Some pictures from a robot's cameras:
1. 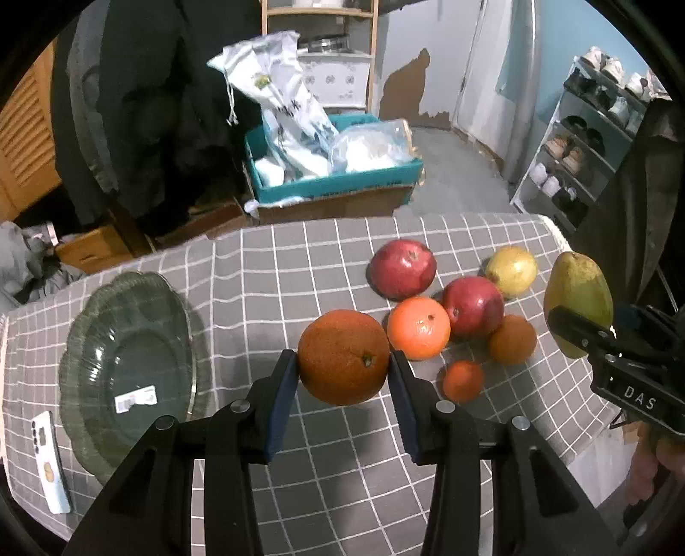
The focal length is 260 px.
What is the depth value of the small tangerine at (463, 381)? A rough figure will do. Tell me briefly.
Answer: 22 cm.
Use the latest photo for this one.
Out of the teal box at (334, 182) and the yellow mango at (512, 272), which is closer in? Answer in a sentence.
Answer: The yellow mango is nearer.
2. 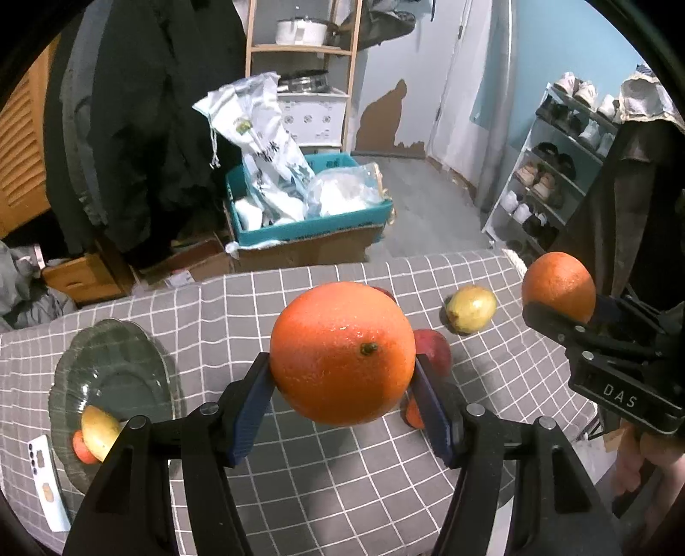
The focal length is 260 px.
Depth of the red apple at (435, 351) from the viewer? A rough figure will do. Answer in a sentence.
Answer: I'd estimate 29 cm.
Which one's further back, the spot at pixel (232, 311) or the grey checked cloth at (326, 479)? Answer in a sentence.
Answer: The spot at pixel (232, 311), it's more distant.
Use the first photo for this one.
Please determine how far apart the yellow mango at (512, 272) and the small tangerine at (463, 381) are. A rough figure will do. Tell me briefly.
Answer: 16 cm
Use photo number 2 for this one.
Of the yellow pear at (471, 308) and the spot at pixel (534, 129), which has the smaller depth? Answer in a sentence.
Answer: The nearer one is the yellow pear at (471, 308).
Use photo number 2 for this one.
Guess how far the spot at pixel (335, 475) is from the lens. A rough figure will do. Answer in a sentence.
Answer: Its depth is about 23 cm.
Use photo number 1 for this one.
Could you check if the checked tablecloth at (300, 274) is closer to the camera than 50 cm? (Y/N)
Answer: Y.
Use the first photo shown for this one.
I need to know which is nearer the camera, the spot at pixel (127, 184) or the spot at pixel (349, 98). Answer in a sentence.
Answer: The spot at pixel (127, 184) is in front.
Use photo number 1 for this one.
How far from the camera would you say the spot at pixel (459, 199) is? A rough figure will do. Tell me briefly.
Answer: 105 cm.
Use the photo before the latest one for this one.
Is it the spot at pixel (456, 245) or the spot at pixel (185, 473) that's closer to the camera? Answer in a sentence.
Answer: The closer one is the spot at pixel (185, 473).
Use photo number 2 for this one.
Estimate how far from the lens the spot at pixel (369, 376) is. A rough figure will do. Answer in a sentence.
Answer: I'd estimate 9 cm.
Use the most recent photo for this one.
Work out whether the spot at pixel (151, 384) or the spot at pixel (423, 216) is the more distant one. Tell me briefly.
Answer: The spot at pixel (423, 216), by depth.
